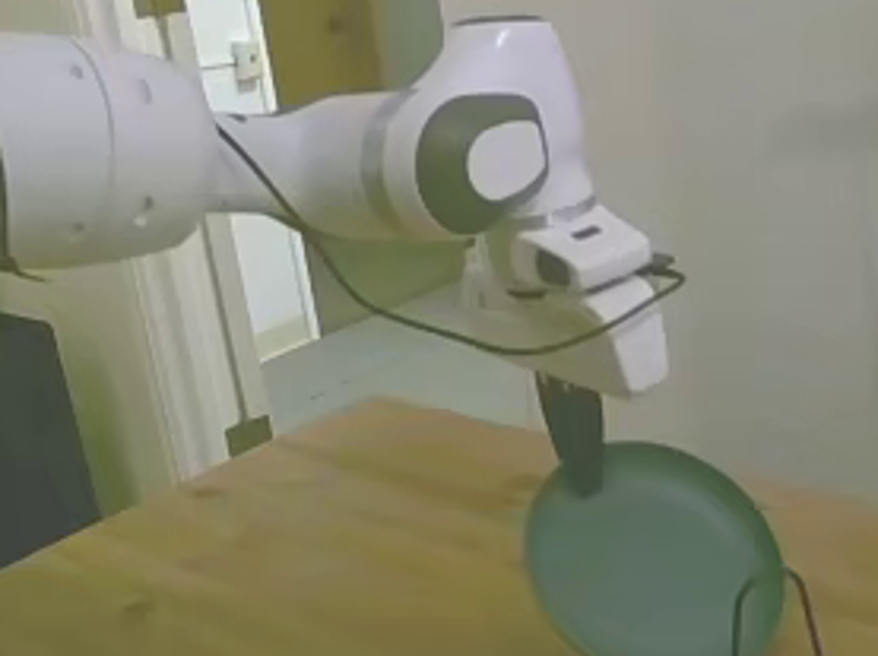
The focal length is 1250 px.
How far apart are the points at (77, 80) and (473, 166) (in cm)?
25.7
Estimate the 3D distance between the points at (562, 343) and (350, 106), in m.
0.218
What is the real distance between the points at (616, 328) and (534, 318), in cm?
9.8
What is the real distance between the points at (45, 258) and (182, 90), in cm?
10.1
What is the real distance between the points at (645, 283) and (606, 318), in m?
0.040
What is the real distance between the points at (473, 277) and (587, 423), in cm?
14.0
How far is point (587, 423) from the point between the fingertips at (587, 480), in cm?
5.5
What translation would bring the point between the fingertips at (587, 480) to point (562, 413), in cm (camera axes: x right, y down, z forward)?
-1.9, -5.2, -1.8
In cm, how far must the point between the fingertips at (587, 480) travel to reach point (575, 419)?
6.1
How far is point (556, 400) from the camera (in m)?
0.910
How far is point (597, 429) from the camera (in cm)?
90.9
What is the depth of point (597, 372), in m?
0.839
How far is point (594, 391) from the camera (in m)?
0.896
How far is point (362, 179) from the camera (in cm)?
77.1
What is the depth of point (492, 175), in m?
0.762
